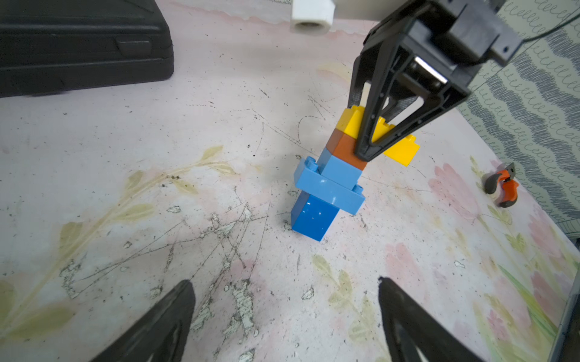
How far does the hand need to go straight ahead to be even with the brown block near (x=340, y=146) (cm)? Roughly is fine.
Close to 10 centimeters.

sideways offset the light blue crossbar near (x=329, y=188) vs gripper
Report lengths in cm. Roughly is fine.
Estimate: 4 centimeters right.

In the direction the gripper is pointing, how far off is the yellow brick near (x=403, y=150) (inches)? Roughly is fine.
Something like 4 inches.

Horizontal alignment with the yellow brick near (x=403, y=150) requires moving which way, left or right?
The yellow brick near (x=403, y=150)? right.

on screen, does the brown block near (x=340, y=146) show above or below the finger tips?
The brown block near (x=340, y=146) appears above the finger tips in the shot.

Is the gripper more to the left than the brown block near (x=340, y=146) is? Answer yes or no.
yes

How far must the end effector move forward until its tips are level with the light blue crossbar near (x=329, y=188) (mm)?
I'd say 97 millimeters.

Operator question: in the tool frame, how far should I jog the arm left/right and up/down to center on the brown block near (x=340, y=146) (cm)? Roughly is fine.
Move 5 centimeters right and 3 centimeters up.

